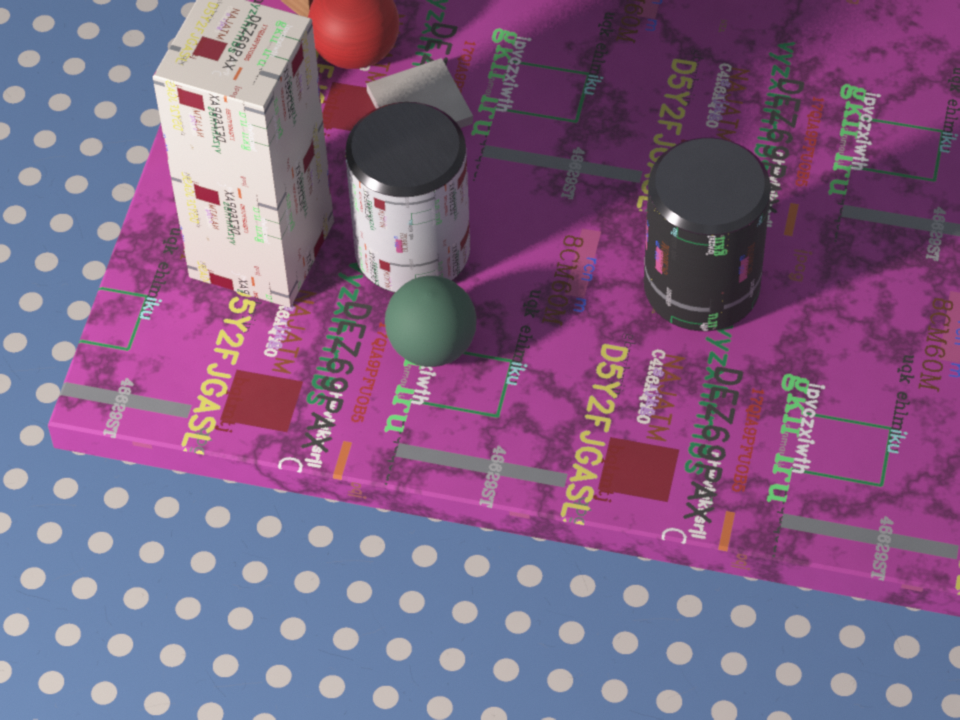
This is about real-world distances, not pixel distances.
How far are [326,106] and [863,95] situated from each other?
0.358m

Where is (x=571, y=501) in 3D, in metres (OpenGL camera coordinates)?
(0.055, -0.086, -1.684)

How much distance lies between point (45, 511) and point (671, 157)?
1.165 meters

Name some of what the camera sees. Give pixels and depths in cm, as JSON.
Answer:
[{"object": "box", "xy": [246, 146], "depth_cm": 164.0}, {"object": "can", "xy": [408, 194], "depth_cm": 168.3}]

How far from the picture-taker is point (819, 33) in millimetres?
1887

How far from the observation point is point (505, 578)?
263.7cm

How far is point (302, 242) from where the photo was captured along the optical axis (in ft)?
5.749

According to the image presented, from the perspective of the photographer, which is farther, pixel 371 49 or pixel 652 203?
pixel 371 49

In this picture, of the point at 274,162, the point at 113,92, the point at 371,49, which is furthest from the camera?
the point at 113,92

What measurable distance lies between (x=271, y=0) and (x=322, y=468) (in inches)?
15.05

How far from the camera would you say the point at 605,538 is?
168.4 cm

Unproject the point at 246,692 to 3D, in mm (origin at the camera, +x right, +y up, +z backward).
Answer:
(-216, -308, -2575)

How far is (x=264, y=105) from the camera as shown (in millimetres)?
1604

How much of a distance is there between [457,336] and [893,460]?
276mm

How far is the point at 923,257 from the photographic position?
1.781 m

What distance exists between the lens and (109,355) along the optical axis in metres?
1.751

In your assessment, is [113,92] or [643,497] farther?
[113,92]

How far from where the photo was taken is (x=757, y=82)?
186.4cm
